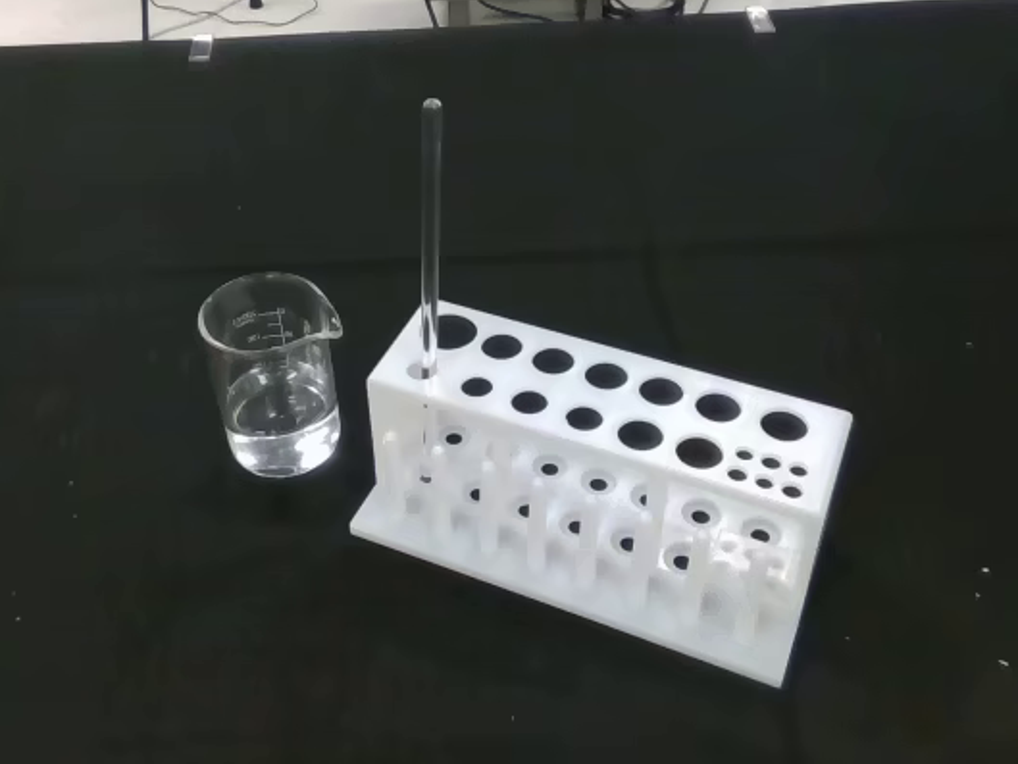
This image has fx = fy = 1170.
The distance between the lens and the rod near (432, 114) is 49.1 centimeters.
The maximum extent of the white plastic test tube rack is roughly 22.7 centimeters.
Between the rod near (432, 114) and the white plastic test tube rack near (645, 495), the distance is 20.8 centimeters.
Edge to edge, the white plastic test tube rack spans 13.2 centimeters.
